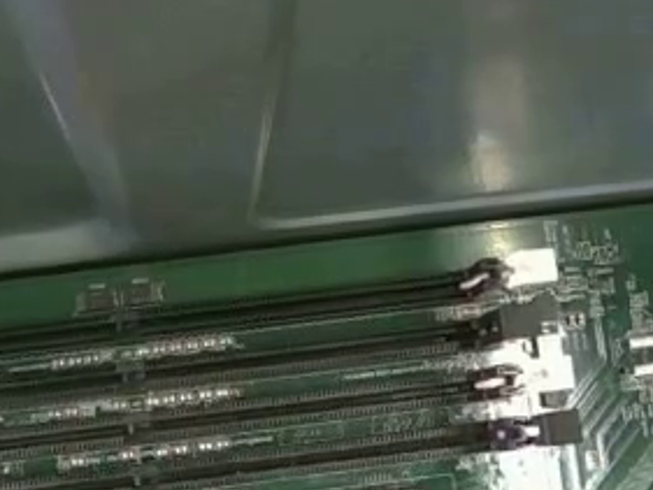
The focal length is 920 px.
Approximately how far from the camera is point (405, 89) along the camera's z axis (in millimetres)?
127

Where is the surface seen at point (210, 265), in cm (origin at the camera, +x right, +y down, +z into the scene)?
(-2.4, 0.4, 18.8)

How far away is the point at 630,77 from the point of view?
0.135 meters

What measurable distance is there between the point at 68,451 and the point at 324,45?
104 millimetres

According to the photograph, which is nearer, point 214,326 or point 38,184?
point 38,184

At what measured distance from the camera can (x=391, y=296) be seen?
0.620 feet

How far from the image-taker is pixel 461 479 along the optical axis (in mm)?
184

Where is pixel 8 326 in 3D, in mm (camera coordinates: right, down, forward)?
(-64, 16, 180)

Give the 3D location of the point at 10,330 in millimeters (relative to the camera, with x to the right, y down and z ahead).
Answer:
(-63, 17, 178)

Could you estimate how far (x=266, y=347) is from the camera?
184 mm

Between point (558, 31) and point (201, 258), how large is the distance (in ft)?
0.310

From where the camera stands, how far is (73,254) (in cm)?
18.3

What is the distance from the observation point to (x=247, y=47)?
0.352ft

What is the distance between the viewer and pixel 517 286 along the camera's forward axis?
179mm

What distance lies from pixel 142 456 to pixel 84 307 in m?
0.032

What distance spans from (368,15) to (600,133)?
0.224 ft

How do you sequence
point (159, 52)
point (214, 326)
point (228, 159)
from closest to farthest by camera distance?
point (159, 52), point (228, 159), point (214, 326)

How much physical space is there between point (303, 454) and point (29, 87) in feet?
0.319

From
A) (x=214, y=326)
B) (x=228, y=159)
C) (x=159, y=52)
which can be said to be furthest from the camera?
(x=214, y=326)

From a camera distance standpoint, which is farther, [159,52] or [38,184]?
[38,184]

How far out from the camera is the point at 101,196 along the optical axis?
0.154 m

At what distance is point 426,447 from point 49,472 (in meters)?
0.075

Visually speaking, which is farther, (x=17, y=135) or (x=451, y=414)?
(x=451, y=414)
